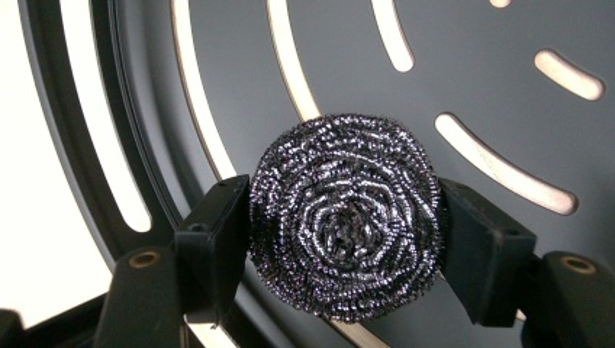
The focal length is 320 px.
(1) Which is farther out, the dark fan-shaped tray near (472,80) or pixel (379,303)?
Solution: The more distant is the dark fan-shaped tray near (472,80).
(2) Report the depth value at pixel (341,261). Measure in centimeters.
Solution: The depth is 6.8 centimeters.
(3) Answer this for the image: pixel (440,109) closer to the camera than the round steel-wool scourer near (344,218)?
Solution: No
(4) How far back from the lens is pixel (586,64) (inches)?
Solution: Close to 4.4 inches.
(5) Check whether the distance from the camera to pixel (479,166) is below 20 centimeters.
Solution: Yes
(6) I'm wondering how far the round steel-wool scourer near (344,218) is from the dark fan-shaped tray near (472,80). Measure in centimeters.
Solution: That's roughly 8.5 centimeters.
